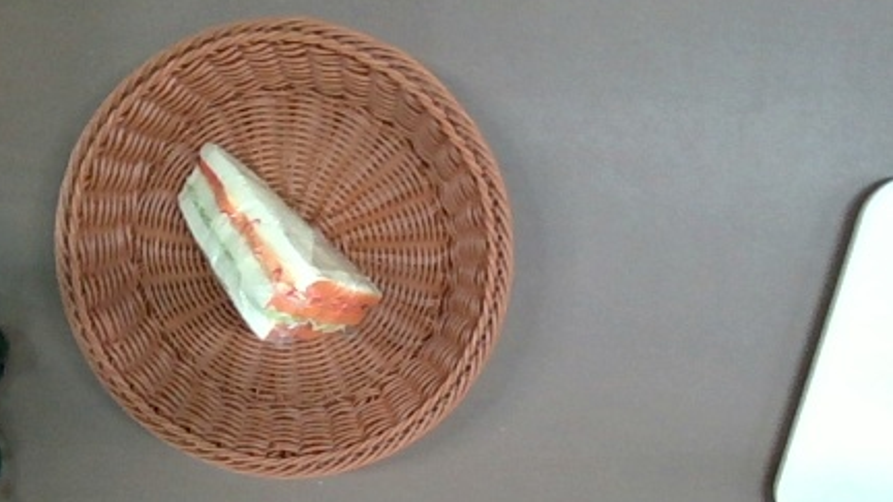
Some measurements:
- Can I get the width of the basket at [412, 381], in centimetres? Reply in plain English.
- 29.1 centimetres
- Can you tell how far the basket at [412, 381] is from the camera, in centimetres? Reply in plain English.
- 55.2 centimetres.
